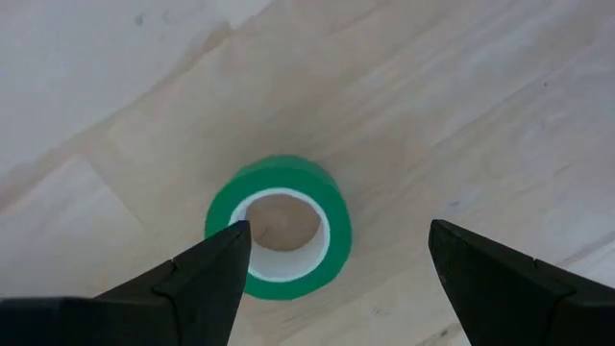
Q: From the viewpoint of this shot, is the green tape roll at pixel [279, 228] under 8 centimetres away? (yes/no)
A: no
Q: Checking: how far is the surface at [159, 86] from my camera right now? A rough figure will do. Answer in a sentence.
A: The camera depth at the surface at [159, 86] is 14 centimetres.
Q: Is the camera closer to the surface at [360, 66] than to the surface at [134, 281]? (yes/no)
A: no
